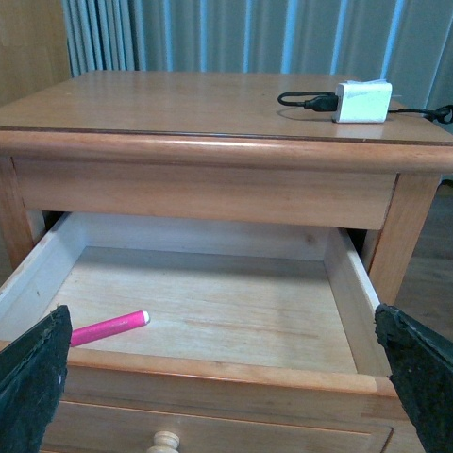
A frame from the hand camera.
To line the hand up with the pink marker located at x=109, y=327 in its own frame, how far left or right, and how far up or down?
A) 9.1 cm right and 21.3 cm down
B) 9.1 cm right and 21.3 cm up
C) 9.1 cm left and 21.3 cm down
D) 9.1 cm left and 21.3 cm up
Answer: C)
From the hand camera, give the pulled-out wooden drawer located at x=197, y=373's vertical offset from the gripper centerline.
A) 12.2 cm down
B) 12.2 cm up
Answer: A)
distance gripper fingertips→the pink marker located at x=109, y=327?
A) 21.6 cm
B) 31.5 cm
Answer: B)
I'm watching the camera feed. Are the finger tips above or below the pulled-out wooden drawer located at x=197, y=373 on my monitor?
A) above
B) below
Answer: A)
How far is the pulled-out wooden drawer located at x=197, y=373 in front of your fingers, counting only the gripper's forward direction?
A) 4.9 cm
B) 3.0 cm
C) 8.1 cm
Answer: C)
